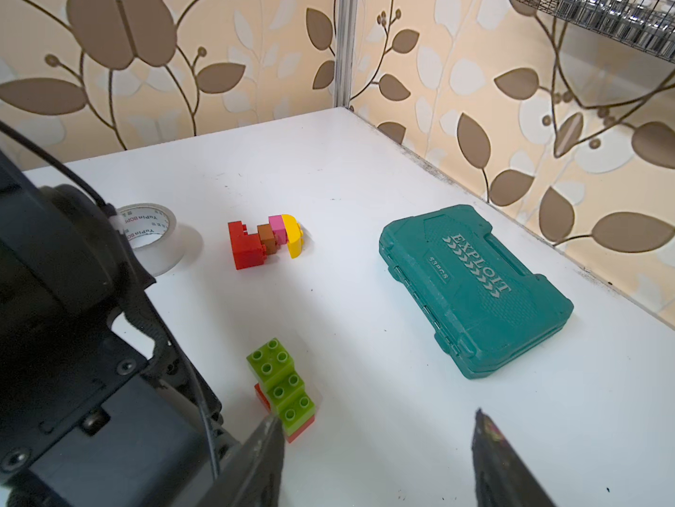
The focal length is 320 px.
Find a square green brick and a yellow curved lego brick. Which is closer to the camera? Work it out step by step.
Square green brick: at (271, 361), depth ≈ 31.7 cm
Yellow curved lego brick: at (292, 228), depth ≈ 49.2 cm
Comparison: 31.7 < 49.2
Closer: square green brick
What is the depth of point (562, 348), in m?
0.46
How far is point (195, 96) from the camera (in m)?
0.70
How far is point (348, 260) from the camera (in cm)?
50.7
